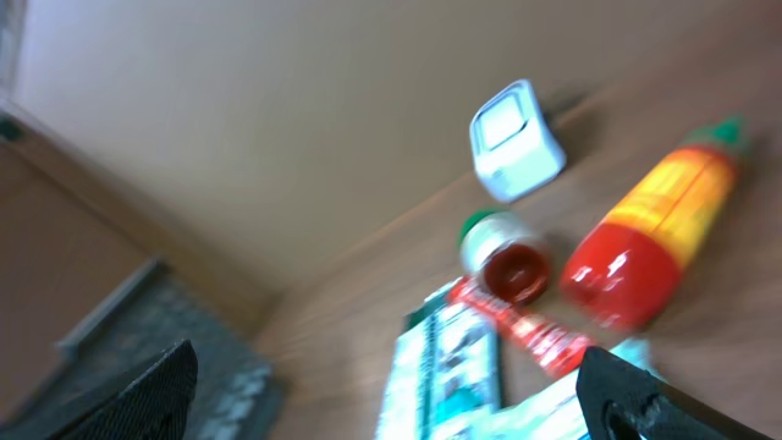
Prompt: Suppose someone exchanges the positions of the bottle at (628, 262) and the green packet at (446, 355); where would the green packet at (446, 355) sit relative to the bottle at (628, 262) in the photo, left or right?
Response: Right

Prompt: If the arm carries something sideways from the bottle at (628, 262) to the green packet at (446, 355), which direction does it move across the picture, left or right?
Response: Left

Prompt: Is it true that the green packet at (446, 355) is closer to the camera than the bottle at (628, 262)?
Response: No

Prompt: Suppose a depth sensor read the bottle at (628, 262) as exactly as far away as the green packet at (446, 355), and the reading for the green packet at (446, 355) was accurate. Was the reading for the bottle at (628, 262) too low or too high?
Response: Too high

